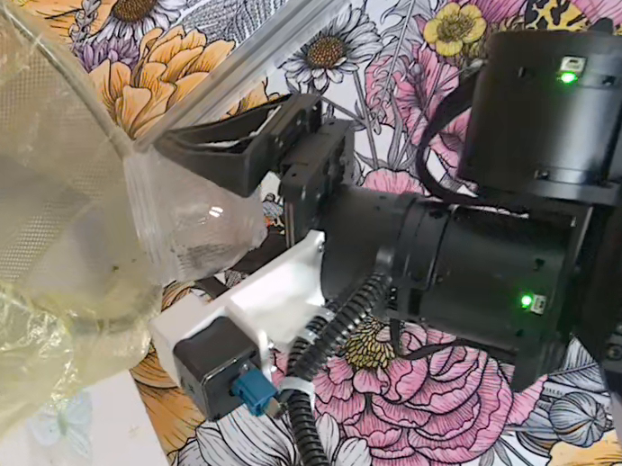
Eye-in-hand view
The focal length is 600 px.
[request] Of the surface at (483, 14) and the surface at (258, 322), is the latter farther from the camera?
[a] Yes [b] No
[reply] [b]
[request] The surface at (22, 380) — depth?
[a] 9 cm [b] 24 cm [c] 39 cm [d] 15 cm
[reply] [b]
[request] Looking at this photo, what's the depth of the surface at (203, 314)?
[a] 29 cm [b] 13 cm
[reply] [a]
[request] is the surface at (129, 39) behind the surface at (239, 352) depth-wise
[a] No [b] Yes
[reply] [b]
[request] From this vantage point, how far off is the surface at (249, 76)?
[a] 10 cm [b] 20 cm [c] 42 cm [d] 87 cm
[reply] [d]
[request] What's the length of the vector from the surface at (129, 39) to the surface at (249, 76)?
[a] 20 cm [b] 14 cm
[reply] [a]
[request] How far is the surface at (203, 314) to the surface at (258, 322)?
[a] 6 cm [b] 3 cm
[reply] [b]
